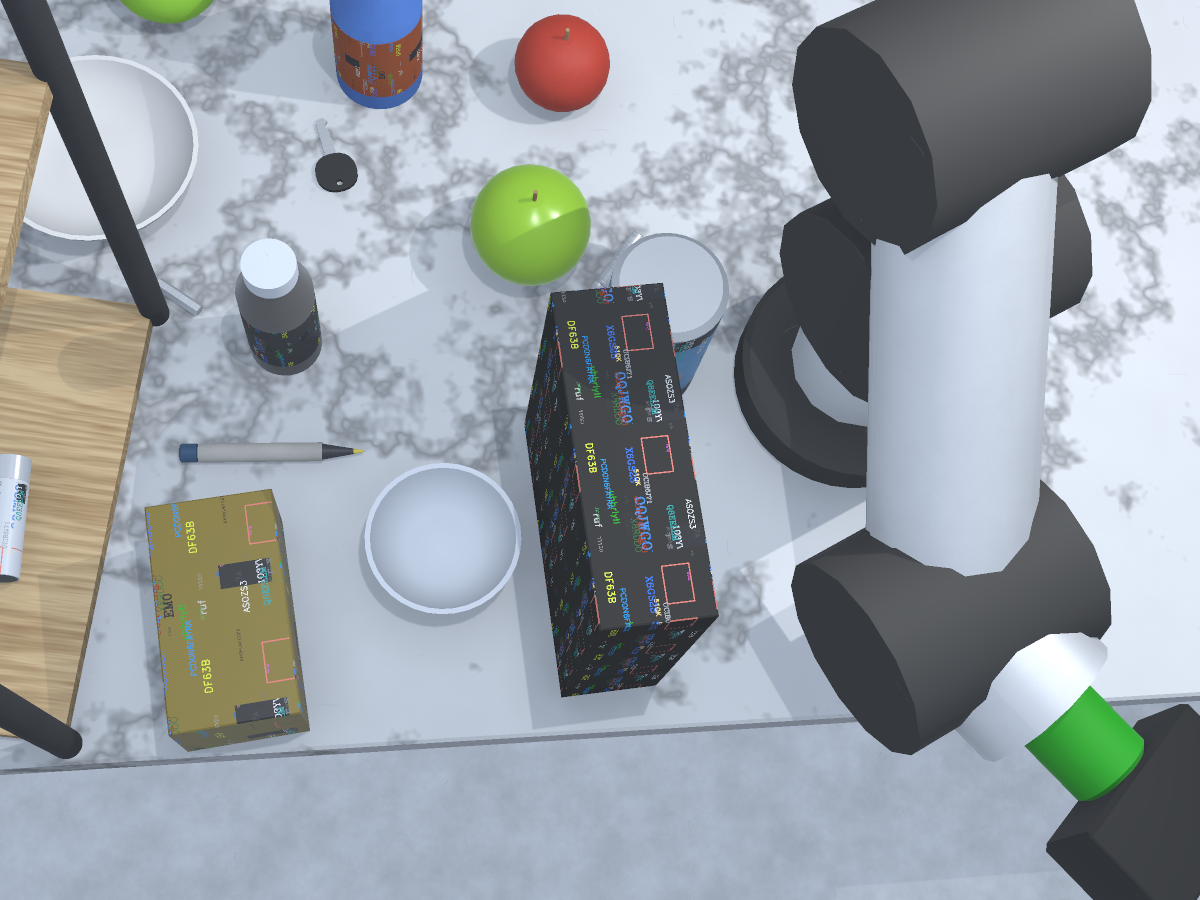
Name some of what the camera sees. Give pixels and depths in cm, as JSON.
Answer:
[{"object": "bottle", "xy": [278, 308], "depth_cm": 84.5}, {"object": "box", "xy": [225, 620], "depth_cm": 81.0}]

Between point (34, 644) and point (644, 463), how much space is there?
0.38 m

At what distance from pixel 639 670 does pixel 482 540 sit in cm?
13.6

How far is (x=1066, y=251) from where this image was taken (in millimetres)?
766

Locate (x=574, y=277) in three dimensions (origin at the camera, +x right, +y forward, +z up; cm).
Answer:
(-1.6, 97.1, 11.0)

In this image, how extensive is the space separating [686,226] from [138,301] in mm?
345

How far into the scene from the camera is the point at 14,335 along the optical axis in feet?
2.98

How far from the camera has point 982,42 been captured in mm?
647

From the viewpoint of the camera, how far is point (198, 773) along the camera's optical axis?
1.75 meters

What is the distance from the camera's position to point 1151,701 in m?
0.94

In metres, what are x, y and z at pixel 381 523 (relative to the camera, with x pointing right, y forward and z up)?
(-0.127, 0.890, -0.043)

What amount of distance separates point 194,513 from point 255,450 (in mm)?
85

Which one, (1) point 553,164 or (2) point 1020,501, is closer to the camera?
(2) point 1020,501

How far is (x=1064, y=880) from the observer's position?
5.984 feet

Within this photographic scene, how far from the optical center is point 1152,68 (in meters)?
1.07

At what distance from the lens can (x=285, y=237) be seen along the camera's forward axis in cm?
95.8

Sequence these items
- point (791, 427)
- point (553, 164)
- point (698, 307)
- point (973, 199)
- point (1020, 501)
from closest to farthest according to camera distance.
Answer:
1. point (973, 199)
2. point (1020, 501)
3. point (698, 307)
4. point (791, 427)
5. point (553, 164)

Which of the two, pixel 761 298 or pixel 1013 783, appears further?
pixel 1013 783
